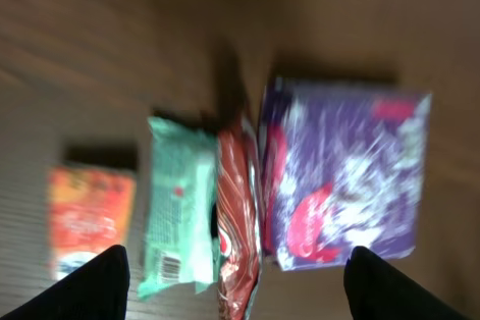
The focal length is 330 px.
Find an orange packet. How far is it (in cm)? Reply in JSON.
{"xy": [90, 192], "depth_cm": 20.6}
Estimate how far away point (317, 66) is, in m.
0.277
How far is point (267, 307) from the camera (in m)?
0.292
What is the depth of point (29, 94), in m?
0.218
